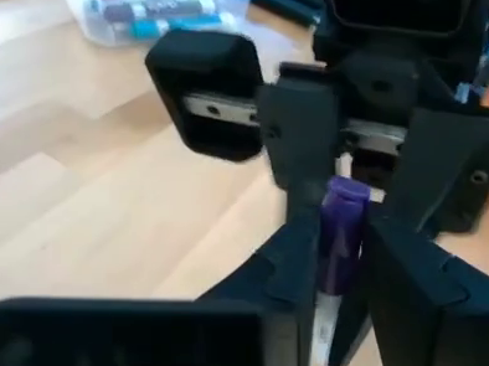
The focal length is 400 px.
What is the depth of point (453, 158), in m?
0.124
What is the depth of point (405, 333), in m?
0.064
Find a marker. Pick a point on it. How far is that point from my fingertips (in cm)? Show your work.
Where the fingertips would meet: at (331, 224), depth ≈ 11.0 cm
Marker: at (184, 5), depth ≈ 44.5 cm
Ahead = object depth − fingertip depth = 44.5 − 11.0 = 33.5 cm
Right of the fingertips ≈ -13.2 cm
Down from the fingertips ≈ -18.4 cm
Total distance = √(ahead² + right² + down²) = √(33.5² + (-13.2)² + (-18.4)²) = 40.4 cm
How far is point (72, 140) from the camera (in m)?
0.313
